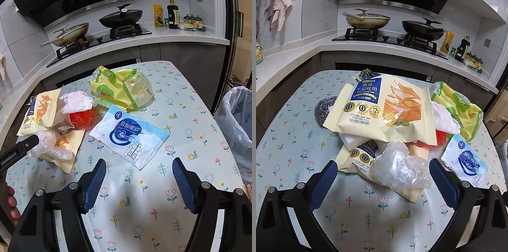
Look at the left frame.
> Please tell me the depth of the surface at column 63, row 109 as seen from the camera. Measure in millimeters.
246
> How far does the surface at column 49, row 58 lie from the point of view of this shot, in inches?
36.8
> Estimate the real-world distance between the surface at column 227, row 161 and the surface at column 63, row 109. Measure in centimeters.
33.9
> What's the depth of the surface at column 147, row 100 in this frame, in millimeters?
276
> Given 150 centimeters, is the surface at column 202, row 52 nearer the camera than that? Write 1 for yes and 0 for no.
1
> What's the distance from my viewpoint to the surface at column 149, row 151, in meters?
0.206
